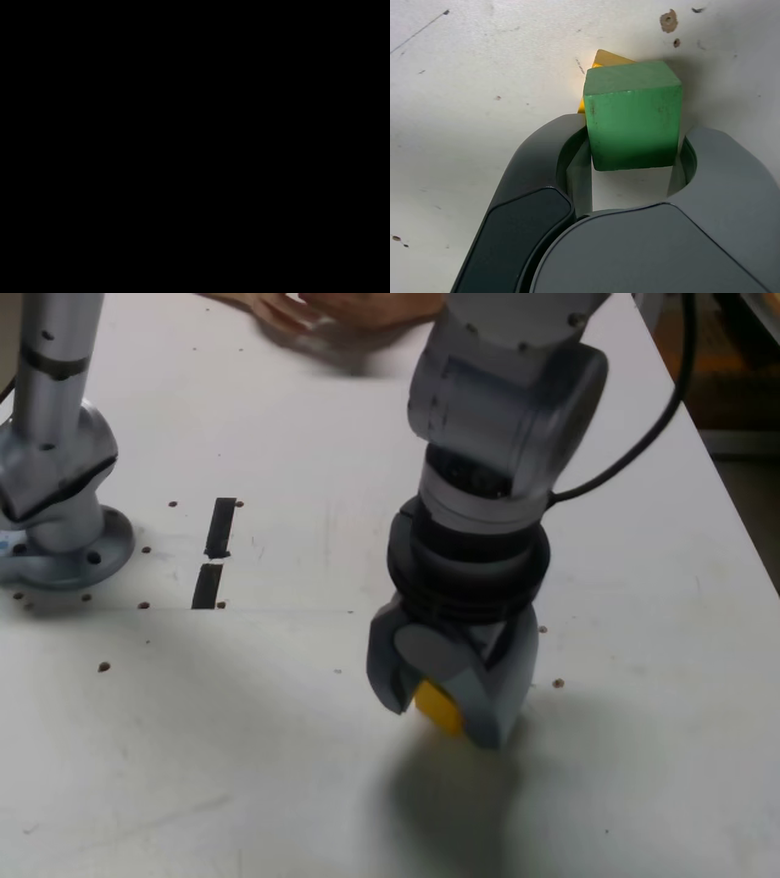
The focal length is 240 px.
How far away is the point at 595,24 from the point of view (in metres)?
0.152

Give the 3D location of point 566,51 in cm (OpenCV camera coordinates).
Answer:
(-1.1, -6.5, 16.3)

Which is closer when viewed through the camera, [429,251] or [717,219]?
[717,219]

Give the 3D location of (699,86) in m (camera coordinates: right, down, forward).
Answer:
(0.082, -0.042, 0.165)

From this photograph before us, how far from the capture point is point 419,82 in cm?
18.8

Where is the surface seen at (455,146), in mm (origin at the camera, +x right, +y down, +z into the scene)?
(-117, -1, 219)

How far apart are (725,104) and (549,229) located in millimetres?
162

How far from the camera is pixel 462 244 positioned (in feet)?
0.990

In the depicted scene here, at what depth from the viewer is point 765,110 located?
168 mm

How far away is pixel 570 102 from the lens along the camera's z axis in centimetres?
18.3

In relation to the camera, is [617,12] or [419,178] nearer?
[617,12]

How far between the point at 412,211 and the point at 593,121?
28.9cm

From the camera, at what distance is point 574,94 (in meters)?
0.179

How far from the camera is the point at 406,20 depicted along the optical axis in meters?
0.164

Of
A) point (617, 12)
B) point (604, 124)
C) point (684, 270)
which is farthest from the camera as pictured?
point (617, 12)

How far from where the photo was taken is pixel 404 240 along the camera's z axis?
1.028ft

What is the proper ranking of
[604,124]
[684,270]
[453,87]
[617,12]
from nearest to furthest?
[684,270] → [604,124] → [617,12] → [453,87]

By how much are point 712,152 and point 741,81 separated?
0.107 m

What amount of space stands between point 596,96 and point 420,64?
0.532 ft

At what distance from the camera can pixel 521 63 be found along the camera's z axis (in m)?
0.171

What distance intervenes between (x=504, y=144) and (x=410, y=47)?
0.099 m

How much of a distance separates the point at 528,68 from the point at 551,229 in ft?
0.449
